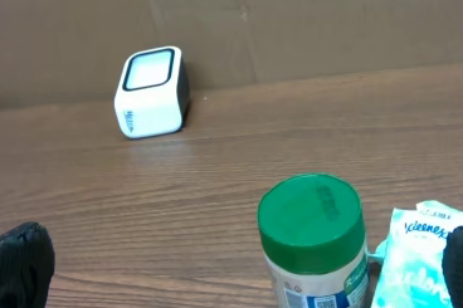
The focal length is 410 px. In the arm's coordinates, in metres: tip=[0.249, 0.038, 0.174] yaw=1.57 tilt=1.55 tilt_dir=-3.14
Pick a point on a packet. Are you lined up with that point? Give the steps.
Packet: at (412, 297)
Going straight down, the gripper lands: below the picture
Gap right in the picture ≈ 0.064 m
Gap up in the picture ≈ 0.089 m
Picture right, in the arm's axes = (cos(yaw), sin(yaw)) = (cos(1.57), sin(1.57)) = (0.001, 1.000)
Picture up, in the arm's axes = (-sin(yaw), cos(yaw)) = (-1.000, 0.001)
Move = gap right · picture right + gap up · picture up = 0.064 · (0.001, 1.000) + 0.089 · (-1.000, 0.001) = (-0.089, 0.064) m
New position = tip + move = (0.249, 0.038) + (-0.089, 0.064) = (0.160, 0.102) m
Distance to move = √((-0.089)² + 0.064²) = 0.110 m
Lined up (within 0.02 m)? 0.110 ≥ 0.02, so no
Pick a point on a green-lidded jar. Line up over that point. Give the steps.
Green-lidded jar: at (311, 224)
Going straight down, the gripper lands: below the picture
Gap right in the picture ≈ 0.015 m
Gap up in the picture ≈ 0.111 m
Picture right, in the arm's axes = (cos(yaw), sin(yaw)) = (cos(1.57), sin(1.57)) = (0.001, 1.000)
Picture up, in the arm's axes = (-sin(yaw), cos(yaw)) = (-1.000, 0.001)
Move = gap right · picture right + gap up · picture up = 0.015 · (0.001, 1.000) + 0.111 · (-1.000, 0.001) = (-0.111, 0.015) m
New position = tip + move = (0.249, 0.038) + (-0.111, 0.015) = (0.138, 0.053) m
Distance to move = √((-0.111)² + 0.015²) = 0.112 m
Already lined up (within 0.02 m)? 0.112 ≥ 0.02, so no
